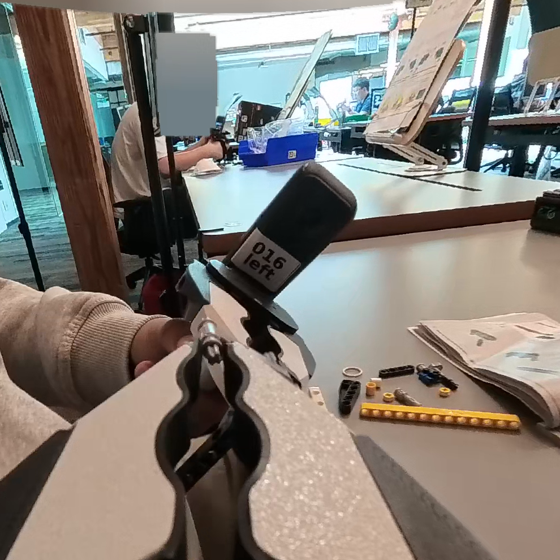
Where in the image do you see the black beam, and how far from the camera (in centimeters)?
(204,452), 15.9 centimeters

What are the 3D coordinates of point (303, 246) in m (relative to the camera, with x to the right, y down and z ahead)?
(0.012, -0.016, 0.309)

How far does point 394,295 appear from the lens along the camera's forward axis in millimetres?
580

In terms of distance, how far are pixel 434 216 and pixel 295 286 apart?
380 millimetres

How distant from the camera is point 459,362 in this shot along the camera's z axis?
41.3 cm

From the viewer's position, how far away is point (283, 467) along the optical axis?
8.1cm

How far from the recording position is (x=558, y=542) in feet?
0.740

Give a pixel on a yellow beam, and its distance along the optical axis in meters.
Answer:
[439,417], 0.324 meters

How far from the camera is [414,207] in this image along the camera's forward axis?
957 millimetres

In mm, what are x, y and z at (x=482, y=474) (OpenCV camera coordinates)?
(120, 120, 274)

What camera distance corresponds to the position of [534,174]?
147.20 inches

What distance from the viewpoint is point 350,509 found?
0.073 m

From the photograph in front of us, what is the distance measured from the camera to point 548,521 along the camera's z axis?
239 mm
